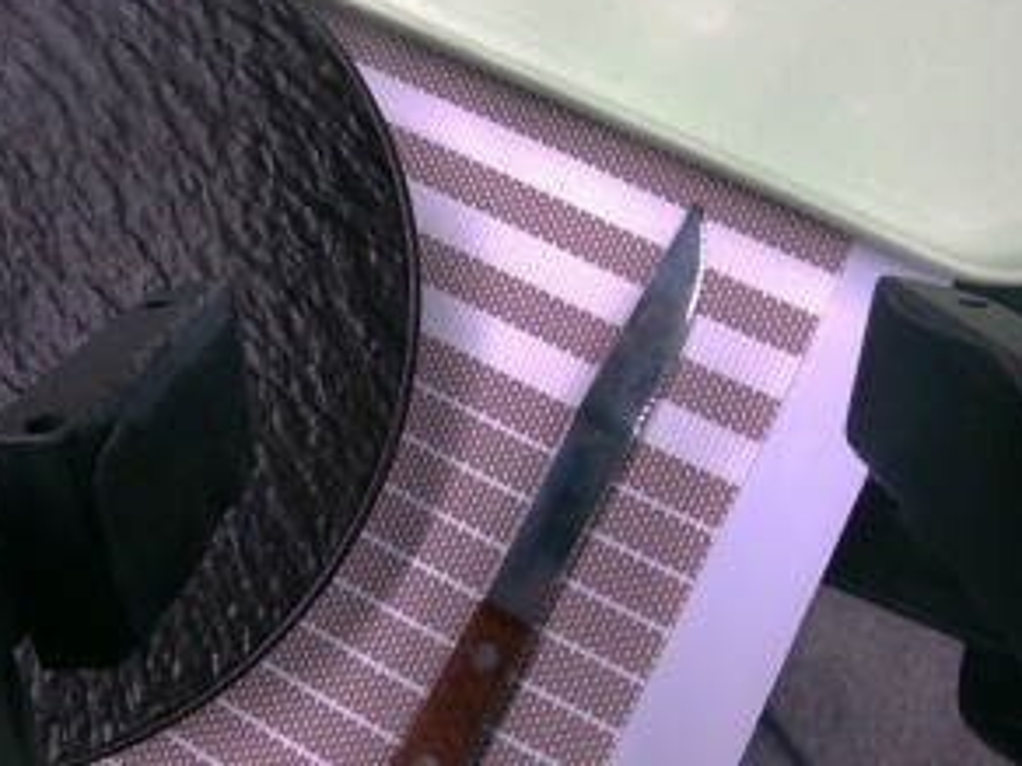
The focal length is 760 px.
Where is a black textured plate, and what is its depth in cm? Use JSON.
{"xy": [71, 131], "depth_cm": 19.1}
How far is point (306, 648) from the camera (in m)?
0.18
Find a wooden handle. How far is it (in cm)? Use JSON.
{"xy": [495, 634], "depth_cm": 17.2}
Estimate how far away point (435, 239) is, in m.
0.19
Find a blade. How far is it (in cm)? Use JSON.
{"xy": [617, 400], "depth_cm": 17.9}
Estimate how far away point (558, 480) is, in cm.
17.8
